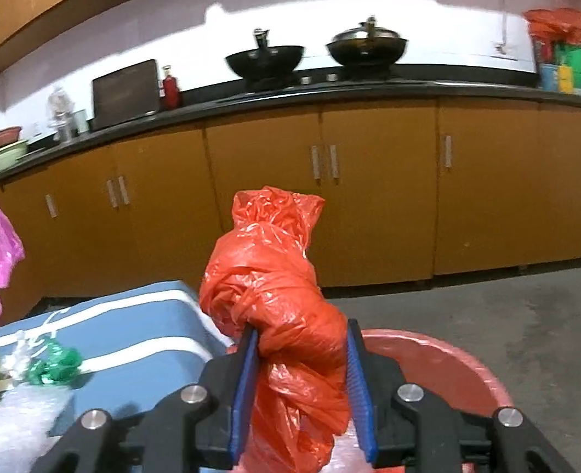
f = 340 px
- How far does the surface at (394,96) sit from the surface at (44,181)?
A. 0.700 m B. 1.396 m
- B
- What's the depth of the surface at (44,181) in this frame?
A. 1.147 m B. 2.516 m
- A
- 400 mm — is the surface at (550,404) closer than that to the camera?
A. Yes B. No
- B
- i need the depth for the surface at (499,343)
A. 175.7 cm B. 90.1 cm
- B
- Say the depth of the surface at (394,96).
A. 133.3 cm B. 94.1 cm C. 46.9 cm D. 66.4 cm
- B
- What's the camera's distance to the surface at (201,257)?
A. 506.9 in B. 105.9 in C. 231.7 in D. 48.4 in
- D
